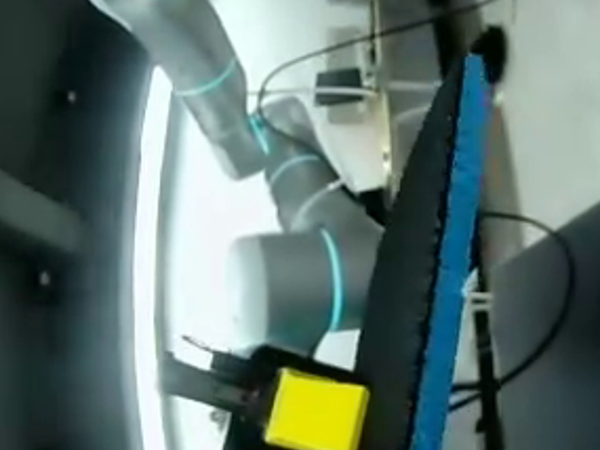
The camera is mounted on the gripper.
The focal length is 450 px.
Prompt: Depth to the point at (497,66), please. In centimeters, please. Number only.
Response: 267.1

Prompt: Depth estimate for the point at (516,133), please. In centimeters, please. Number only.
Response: 249.1

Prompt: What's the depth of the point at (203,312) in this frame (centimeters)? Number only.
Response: 326.9

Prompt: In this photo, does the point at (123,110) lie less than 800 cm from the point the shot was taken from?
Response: yes

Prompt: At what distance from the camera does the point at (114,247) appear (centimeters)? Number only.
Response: 331.0

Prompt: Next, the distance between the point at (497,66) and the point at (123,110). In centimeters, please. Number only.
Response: 298.6

